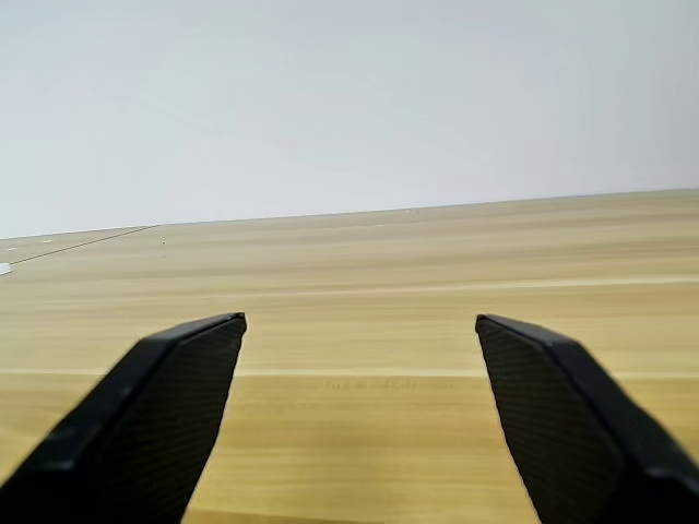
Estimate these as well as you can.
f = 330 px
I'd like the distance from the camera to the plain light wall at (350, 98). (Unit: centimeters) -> About 52.4 centimeters from the camera.
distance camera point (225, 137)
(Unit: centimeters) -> 56.9 centimeters, roughly.
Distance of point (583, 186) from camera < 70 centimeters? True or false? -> true
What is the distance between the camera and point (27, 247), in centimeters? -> Point (27, 247) sits about 61.4 centimeters away.
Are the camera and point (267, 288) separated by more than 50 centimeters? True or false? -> false
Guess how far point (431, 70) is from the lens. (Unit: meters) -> About 0.499 meters.
